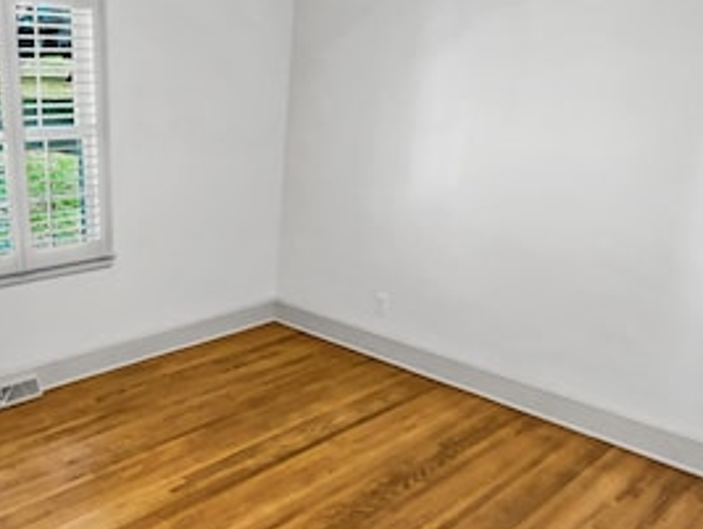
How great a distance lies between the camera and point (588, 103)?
361 cm

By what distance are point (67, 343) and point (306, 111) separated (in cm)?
203

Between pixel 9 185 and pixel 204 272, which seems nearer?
pixel 9 185

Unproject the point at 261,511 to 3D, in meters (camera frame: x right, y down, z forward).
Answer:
(-0.36, 0.96, 2.71)

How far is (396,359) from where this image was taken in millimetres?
4339

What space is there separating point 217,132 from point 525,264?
1799 mm

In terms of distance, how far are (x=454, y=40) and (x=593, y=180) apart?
971 mm

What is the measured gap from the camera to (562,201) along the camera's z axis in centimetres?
375

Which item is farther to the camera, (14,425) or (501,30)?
(501,30)

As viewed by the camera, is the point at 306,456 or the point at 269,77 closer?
the point at 306,456

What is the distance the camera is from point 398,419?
364 cm

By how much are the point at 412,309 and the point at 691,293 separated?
4.39 ft

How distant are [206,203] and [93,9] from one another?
1.31m

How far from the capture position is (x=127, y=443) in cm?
307

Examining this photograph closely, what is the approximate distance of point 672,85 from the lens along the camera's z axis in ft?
11.2

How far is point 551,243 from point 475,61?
964mm

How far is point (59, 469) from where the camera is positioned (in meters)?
2.78

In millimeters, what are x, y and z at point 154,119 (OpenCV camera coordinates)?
(-1081, -782, 3764)

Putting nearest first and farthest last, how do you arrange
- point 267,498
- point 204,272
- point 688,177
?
point 267,498
point 688,177
point 204,272

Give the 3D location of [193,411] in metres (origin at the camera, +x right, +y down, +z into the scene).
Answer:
(-0.80, 0.74, 3.45)

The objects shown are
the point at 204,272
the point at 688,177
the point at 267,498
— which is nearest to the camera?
the point at 267,498

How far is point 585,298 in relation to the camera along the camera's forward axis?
3757 millimetres

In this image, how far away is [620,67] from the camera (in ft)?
11.5
